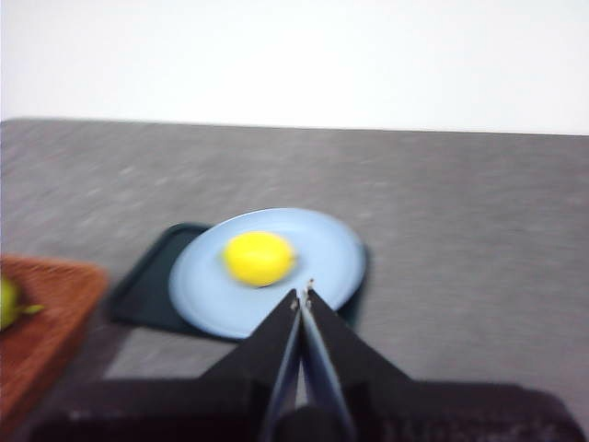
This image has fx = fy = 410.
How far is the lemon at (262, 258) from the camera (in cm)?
42.8
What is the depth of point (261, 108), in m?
0.803
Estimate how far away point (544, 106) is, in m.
0.699
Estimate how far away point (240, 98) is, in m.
0.799
